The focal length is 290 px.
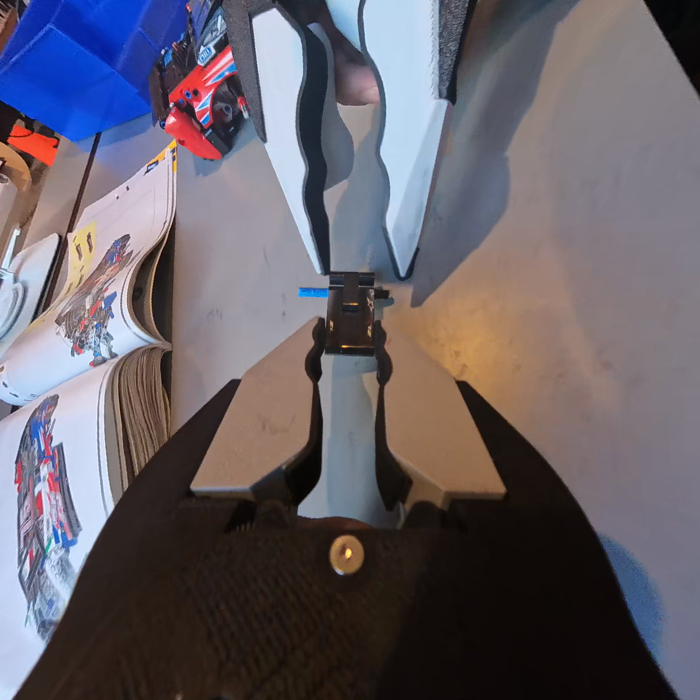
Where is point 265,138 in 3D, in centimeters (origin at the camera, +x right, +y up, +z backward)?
(-3.9, 9.7, -13.4)

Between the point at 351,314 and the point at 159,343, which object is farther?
the point at 159,343

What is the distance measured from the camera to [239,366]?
199 millimetres

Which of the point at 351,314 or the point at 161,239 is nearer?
the point at 351,314

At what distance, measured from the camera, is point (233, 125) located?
278mm

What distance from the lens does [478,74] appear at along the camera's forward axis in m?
0.174

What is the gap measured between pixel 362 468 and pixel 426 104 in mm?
150

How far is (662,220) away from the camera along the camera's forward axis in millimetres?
116

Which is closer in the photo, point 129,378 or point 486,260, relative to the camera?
point 486,260

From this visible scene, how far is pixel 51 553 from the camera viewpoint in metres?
0.185

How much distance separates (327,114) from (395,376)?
0.445ft

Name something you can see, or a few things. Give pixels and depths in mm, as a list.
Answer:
- open instruction booklet (87, 303): 244 mm
- blue bin (76, 64): 337 mm
- blue pin (312, 292): 155 mm
- part-built red lego car (201, 102): 240 mm

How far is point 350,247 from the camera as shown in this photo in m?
0.183

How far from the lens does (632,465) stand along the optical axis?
0.102 meters

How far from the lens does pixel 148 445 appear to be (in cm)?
19.5

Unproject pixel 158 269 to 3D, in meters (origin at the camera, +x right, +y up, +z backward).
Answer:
(-0.181, 0.076, -0.278)

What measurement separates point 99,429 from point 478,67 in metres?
0.317

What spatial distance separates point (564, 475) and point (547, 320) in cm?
6.1
